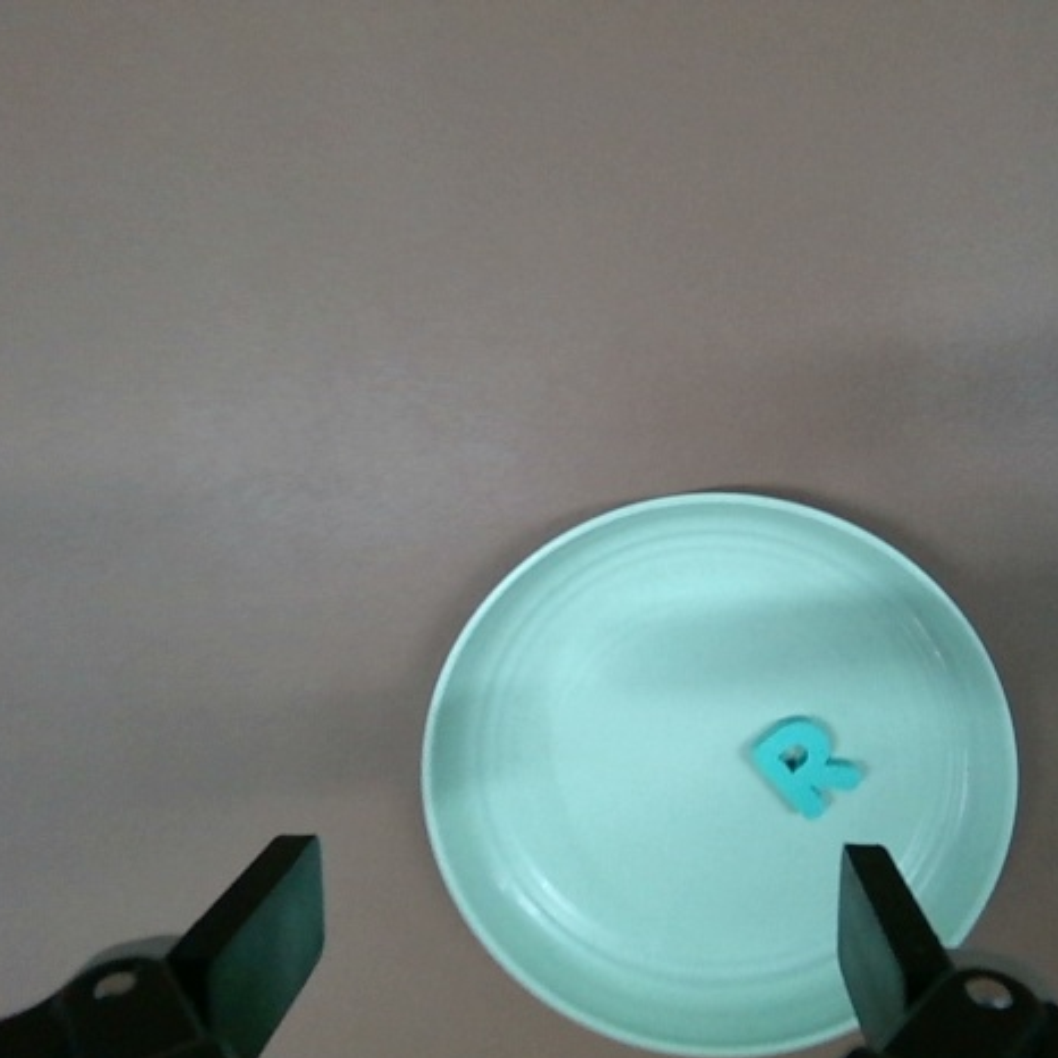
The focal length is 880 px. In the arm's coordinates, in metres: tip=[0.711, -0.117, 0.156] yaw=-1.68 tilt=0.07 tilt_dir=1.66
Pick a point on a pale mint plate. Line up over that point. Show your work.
Pale mint plate: pixel (718, 691)
Going straight down, the gripper lands at: (638, 684)
Offset right in the picture ≈ 0.028 m
Offset up in the picture ≈ -0.002 m
Picture right, in the arm's axes = (cos(yaw), sin(yaw)) = (cos(-1.68), sin(-1.68)) = (-0.109, -0.994)
Picture up, in the arm's axes = (-sin(yaw), cos(yaw)) = (0.994, -0.109)
Move = offset right × picture right + offset up × picture up = 0.028 × (-0.109, -0.994) + (-0.002) × (0.994, -0.109) = (-0.005, -0.028) m
New position = tip + move = (0.711, -0.117) + (-0.005, -0.028) = (0.706, -0.145) m
Length of the move = √((-0.005)² + (-0.028)²) = 0.028 m
Lined up to begin with (within 0.02 m)? 0.028 ≥ 0.02, so no
